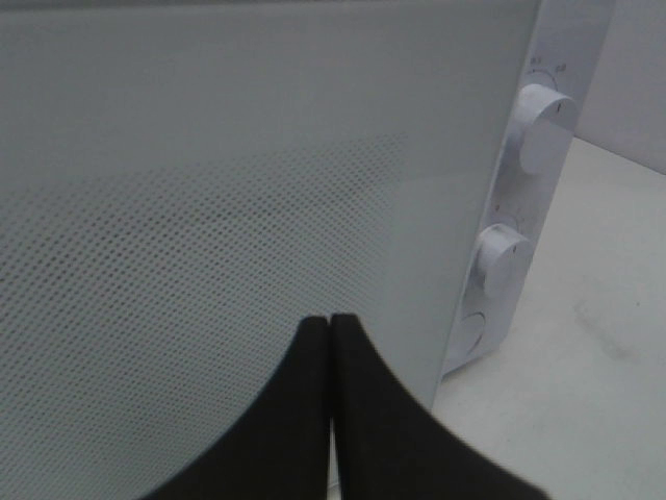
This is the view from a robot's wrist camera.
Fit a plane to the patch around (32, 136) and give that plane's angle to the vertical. 7 deg
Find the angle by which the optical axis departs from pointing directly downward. 53 deg
